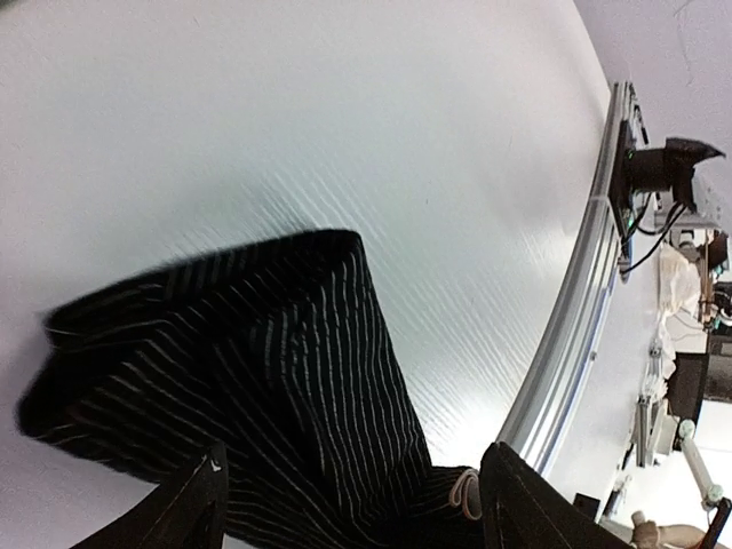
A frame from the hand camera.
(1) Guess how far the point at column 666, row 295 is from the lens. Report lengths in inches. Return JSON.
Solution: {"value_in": 26.6}
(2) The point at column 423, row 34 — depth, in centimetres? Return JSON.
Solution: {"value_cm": 20.8}
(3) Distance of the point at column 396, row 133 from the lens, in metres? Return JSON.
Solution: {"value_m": 0.194}
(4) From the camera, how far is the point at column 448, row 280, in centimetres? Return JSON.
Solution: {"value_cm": 22.2}
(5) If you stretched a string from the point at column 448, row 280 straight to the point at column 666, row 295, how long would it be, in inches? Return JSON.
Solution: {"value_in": 31.0}
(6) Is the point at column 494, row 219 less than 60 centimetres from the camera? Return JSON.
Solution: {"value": true}
